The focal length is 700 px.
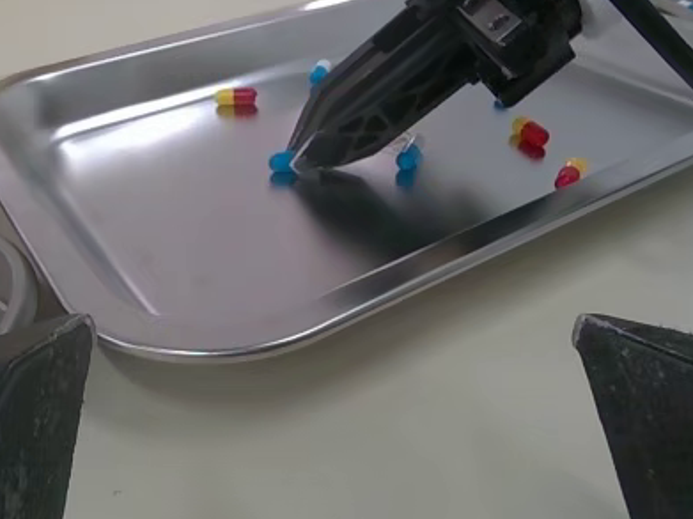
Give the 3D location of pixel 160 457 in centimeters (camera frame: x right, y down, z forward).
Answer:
(-4.4, 4.7, 16.1)

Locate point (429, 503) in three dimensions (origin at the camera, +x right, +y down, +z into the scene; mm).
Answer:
(18, 54, 153)

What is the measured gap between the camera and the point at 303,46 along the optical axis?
35.0 cm

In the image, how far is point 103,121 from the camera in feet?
0.998

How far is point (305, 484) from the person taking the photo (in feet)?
0.513

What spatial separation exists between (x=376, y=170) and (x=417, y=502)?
0.154 m

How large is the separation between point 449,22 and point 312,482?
0.151 meters

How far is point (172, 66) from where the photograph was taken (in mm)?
314

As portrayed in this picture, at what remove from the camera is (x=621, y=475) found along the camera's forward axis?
0.310 ft

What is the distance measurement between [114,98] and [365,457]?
0.702 ft

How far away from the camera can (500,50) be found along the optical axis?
21.2cm

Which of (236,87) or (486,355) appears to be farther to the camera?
(236,87)

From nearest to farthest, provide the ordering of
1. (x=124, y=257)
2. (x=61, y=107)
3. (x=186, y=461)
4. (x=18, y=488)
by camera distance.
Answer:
1. (x=18, y=488)
2. (x=186, y=461)
3. (x=124, y=257)
4. (x=61, y=107)

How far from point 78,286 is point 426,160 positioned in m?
0.158

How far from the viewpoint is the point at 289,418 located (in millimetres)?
172

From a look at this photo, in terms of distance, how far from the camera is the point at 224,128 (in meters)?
0.304

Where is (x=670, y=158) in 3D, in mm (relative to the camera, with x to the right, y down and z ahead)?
(105, -33, 237)

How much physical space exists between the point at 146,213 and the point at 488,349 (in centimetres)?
13.2

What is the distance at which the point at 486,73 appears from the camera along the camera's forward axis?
9.29 inches

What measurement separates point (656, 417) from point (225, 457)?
0.341 feet

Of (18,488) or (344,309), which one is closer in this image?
(18,488)

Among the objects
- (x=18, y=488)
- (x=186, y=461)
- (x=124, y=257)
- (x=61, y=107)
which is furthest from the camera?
(x=61, y=107)

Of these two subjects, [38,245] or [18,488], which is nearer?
[18,488]
